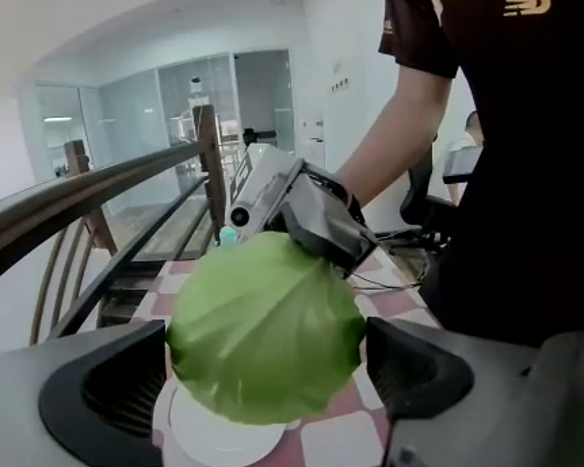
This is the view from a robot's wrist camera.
depth to the spot at pixel (164, 46):
7.3ft
far object the spot at pixel (136, 198) vs the spot at pixel (167, 402):
The spot at pixel (136, 198)
distance the spot at pixel (117, 233) to the spot at pixel (282, 77):
12.7ft
the spot at pixel (282, 77) z distance from camera:
9.9ft
